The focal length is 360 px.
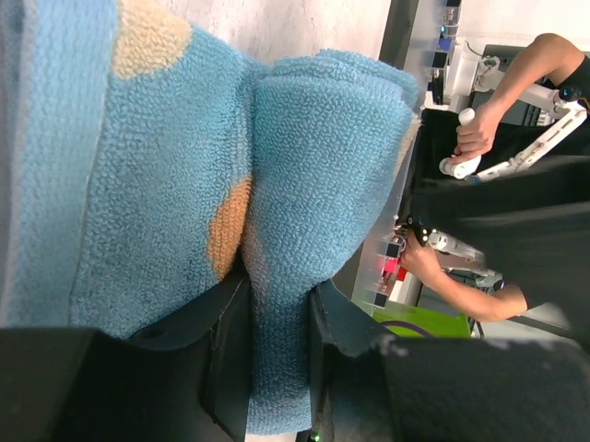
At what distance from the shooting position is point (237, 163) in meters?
0.119

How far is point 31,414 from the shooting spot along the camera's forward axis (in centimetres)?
2.9

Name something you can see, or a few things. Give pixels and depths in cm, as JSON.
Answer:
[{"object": "light blue towel", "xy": [304, 166], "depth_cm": 11.5}]

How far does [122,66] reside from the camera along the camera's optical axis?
0.242 ft

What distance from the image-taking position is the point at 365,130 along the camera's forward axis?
11.3cm

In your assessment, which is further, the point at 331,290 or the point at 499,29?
the point at 499,29

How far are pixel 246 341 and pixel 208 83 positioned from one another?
74 millimetres

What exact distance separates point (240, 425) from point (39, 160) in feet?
0.263

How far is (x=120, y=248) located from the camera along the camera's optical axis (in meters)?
0.086

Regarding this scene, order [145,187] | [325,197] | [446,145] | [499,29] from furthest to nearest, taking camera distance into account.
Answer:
1. [499,29]
2. [446,145]
3. [325,197]
4. [145,187]

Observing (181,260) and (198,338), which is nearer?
(198,338)

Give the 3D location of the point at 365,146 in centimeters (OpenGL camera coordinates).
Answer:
(2.3, 2.5, -11.5)

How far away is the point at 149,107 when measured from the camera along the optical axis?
8.3 cm

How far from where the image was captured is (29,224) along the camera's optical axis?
0.065 m

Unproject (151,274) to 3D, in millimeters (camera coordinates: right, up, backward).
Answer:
(-38, -13, -96)

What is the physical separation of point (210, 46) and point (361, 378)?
3.61 inches

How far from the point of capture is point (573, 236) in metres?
0.092

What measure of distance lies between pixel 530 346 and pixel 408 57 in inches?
18.49
